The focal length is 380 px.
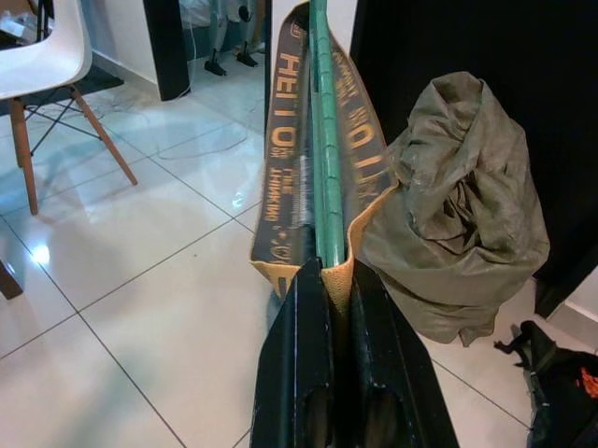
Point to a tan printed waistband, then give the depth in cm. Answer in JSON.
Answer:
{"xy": [279, 140], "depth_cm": 15.5}

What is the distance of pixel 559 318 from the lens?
3.433 ft

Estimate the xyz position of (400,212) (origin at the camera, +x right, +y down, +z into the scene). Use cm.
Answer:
(25.6, -2.2, 95.5)

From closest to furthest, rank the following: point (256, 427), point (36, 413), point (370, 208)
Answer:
point (256, 427) → point (370, 208) → point (36, 413)

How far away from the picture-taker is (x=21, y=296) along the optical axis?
1.045 metres

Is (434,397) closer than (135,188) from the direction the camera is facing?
Yes

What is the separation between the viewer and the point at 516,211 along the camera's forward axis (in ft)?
2.630

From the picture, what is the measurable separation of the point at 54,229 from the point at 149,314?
49.7 centimetres

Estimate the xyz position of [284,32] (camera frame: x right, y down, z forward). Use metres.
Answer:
(-0.007, -0.089, 0.177)

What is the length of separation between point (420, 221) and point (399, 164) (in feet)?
0.582

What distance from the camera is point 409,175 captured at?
36.28 inches

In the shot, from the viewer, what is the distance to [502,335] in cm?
104.2

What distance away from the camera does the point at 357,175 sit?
0.131 meters

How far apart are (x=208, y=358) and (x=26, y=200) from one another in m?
0.919

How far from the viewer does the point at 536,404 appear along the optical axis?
2.995 ft

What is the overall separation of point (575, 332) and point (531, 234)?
415 millimetres

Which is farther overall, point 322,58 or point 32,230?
point 32,230

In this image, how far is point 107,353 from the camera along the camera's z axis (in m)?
0.945
